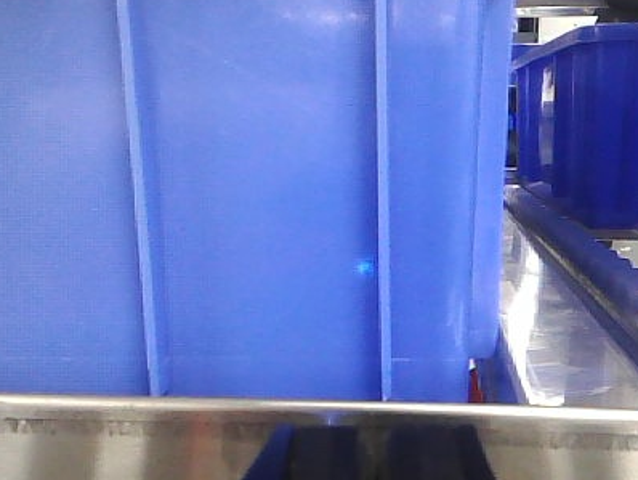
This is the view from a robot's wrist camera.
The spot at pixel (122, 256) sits 9.4 inches from the camera.
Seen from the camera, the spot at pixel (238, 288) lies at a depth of 9.3 inches.
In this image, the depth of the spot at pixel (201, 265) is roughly 9.3 inches.
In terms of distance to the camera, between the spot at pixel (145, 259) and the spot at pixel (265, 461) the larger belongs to the spot at pixel (145, 259).
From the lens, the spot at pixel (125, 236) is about 9.4 inches away.
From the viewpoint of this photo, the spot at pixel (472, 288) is 9.6 inches away.
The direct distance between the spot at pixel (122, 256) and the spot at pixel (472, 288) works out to 4.2 inches.
